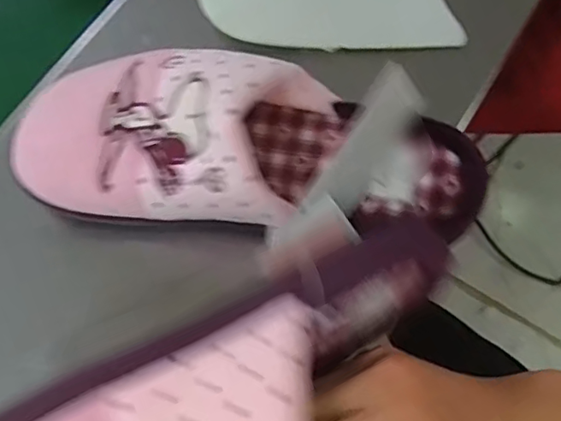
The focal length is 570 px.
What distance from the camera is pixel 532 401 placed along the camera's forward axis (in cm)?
24.7

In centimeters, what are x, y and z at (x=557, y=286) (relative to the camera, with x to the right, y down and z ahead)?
(49.5, 13.6, 103.0)

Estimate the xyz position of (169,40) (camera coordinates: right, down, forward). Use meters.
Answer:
(-0.072, -0.110, 0.364)

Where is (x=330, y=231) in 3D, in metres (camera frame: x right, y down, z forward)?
(0.024, 0.010, 0.278)

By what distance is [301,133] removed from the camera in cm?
32.0

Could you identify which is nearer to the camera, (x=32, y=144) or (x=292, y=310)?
(x=292, y=310)

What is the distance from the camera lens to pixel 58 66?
1.213ft

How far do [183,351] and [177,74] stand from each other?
0.148m

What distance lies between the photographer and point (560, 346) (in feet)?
3.278

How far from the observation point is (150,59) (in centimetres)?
30.7

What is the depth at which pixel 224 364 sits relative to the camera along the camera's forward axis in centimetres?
20.5

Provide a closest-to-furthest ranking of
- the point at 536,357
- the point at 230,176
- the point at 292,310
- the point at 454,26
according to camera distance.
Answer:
1. the point at 292,310
2. the point at 230,176
3. the point at 454,26
4. the point at 536,357

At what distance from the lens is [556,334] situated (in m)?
1.025

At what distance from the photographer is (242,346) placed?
210 millimetres

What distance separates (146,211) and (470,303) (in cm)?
86.0

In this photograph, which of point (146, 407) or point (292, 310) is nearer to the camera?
point (146, 407)

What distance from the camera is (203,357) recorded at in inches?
8.11

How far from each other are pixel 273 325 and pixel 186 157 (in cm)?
10.3

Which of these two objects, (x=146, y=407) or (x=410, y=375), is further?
(x=410, y=375)

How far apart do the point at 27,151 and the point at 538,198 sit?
39.63 inches

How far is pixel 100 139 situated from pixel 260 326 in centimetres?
14.4

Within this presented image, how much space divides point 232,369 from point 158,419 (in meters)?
0.030

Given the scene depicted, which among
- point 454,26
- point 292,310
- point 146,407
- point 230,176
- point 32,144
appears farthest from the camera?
point 454,26
